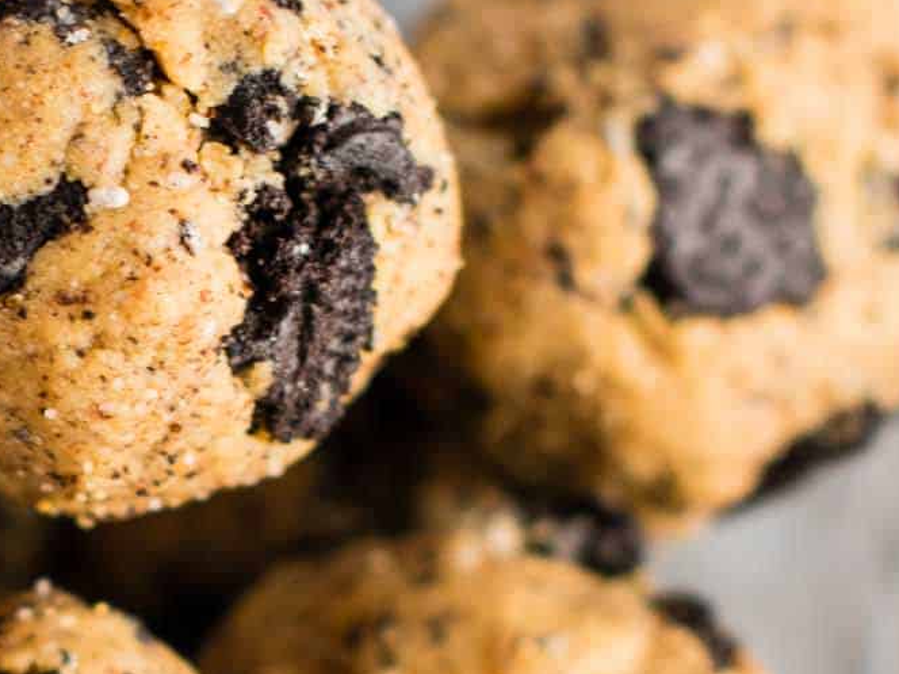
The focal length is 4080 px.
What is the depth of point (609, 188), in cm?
22.7
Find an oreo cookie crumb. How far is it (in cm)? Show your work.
Position in the image: (310, 252)
Edge pixels: (293, 439), (322, 111)
Size in the image = √((322 - 293)² + (439 - 111)²) = 329 px
Actual size ≈ 1.6 cm
Distance = focal length · actual size / size in the image = 4080 · 1.6 / 329 = 19.8 cm
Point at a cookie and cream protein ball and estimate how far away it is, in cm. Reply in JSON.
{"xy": [123, 173], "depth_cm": 20.0}
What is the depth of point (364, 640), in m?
0.227
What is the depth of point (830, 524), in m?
0.276
